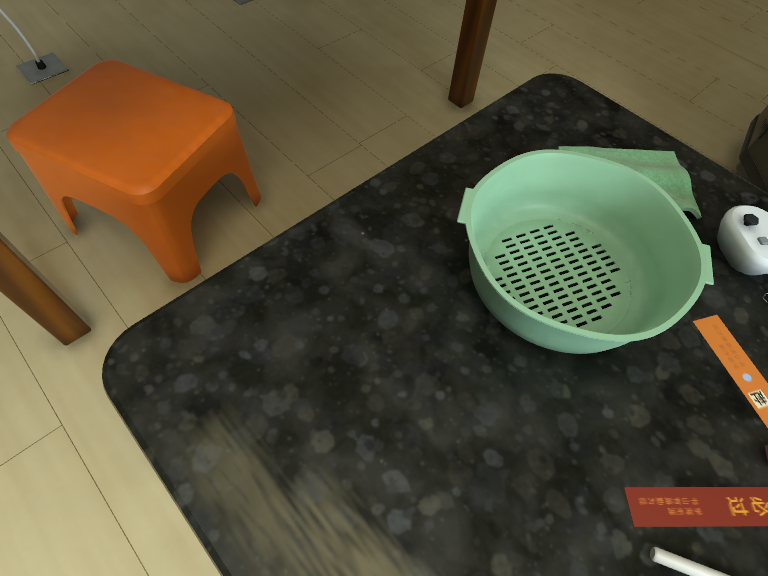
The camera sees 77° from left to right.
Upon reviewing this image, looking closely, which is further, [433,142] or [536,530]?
[433,142]

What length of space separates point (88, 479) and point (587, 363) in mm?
773

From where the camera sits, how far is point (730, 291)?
1.649 feet

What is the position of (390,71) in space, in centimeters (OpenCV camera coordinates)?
(1.8, -61.4, 137.6)

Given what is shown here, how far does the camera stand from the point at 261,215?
1.077 metres

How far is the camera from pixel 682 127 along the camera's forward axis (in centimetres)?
130.7

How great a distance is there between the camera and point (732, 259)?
1.666 feet

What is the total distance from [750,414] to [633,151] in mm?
329

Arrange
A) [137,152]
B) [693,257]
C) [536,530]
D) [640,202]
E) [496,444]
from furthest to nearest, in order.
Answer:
[137,152] > [640,202] > [693,257] > [496,444] > [536,530]

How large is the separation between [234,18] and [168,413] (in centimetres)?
144.3

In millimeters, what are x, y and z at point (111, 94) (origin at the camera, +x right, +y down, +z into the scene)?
(-501, -355, 891)

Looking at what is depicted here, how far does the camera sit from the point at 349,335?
455 millimetres

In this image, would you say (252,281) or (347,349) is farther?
(252,281)

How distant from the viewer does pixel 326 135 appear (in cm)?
122.4

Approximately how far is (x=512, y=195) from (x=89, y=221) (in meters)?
0.936

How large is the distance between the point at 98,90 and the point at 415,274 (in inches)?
30.38

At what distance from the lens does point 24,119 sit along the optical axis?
2.772 ft

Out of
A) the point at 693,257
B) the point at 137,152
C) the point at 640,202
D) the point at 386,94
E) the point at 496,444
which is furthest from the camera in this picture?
the point at 386,94

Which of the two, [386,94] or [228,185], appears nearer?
[228,185]

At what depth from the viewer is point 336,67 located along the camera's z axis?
1.374 metres

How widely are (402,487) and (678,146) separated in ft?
1.795

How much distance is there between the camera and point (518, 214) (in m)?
0.535

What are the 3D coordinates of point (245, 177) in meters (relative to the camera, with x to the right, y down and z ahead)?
(-0.288, -0.229, 1.007)
